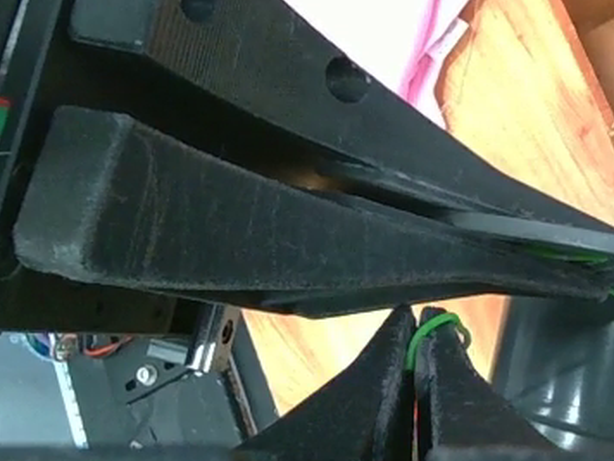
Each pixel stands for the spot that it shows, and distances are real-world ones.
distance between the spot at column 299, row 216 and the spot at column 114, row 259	3.4 cm
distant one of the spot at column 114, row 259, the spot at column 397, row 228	The spot at column 397, row 228
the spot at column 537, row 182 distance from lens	43.4 cm
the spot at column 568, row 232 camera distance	13.1 cm
